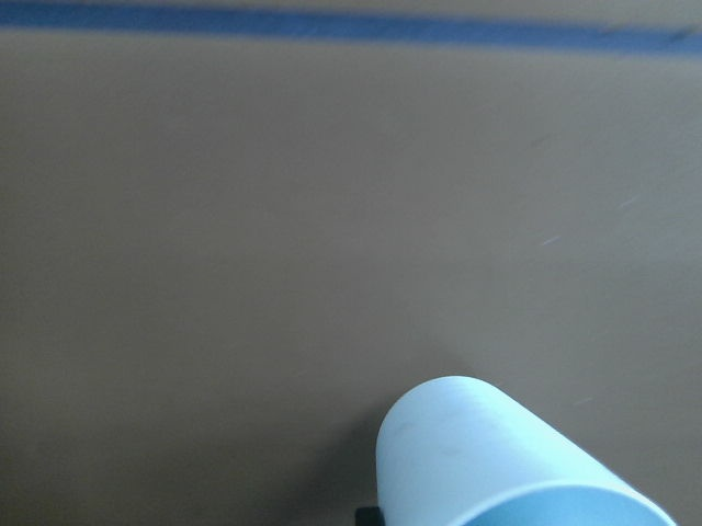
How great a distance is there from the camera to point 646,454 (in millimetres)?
243

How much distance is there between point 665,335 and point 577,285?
0.169 feet

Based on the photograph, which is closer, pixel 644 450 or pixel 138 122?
pixel 138 122

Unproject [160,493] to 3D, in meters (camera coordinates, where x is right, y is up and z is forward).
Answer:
(-0.084, -0.100, 0.224)

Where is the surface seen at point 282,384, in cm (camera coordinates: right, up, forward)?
(-3.0, -5.2, 22.4)

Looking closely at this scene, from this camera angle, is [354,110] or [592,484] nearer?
[592,484]

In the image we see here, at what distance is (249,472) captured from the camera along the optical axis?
0.226 meters

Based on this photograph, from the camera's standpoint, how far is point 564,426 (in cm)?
23.9

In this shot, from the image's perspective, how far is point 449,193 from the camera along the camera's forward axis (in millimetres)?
221

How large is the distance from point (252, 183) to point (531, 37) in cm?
13.3

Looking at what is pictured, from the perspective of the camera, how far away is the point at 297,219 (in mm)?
216

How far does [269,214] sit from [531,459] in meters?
0.136

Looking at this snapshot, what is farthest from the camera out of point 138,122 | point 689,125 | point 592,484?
point 689,125

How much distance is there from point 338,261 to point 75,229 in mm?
109

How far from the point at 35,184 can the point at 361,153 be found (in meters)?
0.133

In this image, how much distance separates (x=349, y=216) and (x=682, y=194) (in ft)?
0.499

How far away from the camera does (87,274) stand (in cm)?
21.1

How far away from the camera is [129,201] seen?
210 millimetres

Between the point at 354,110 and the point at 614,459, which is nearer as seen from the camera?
the point at 354,110

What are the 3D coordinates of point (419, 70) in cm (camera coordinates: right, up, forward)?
(2.8, 8.2, 21.3)

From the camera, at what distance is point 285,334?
222mm

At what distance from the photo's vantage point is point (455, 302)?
0.744 ft

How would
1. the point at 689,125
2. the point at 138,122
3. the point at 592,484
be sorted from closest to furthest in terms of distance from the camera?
the point at 592,484 → the point at 138,122 → the point at 689,125
